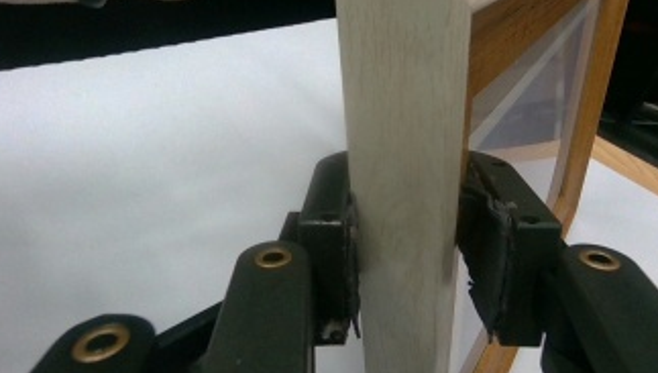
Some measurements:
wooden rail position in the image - [404, 178]
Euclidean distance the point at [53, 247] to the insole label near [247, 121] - No insole label in view.
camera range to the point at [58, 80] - 40cm.
